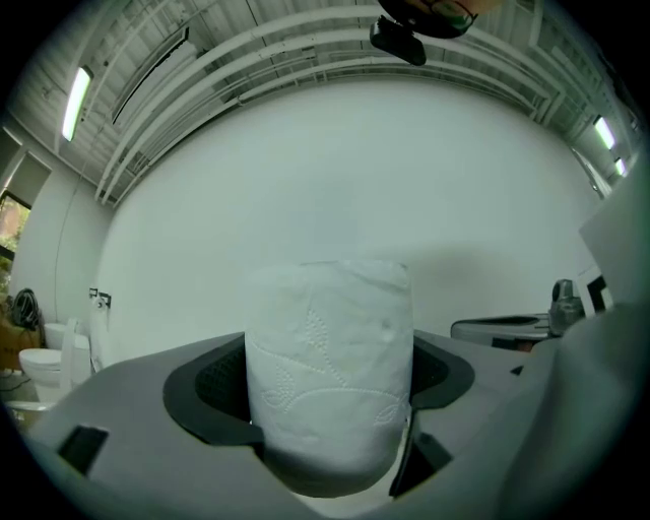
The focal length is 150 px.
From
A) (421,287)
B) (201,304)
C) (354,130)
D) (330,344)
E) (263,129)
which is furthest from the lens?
(263,129)

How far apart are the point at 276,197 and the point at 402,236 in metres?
0.339

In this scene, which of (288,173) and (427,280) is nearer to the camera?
(427,280)

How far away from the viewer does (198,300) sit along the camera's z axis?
0.355 meters

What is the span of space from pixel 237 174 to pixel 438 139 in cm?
74.5

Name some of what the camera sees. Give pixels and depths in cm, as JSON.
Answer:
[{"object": "roll", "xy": [330, 371], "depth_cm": 6.6}]

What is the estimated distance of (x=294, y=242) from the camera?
0.345 meters

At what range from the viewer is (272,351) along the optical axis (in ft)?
0.241

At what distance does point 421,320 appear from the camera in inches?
9.60

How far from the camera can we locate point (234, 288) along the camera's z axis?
34.1 cm

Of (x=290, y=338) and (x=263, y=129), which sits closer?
(x=290, y=338)

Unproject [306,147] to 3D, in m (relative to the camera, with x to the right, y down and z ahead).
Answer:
(-0.066, -0.382, 0.461)

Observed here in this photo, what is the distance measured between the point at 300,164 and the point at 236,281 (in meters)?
0.392

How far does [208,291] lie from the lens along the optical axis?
0.354m

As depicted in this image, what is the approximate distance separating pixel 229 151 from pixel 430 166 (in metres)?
0.848

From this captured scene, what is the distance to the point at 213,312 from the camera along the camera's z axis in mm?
333

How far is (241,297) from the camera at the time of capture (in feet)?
1.084

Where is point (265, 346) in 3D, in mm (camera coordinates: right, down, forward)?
(-33, 49, 75)
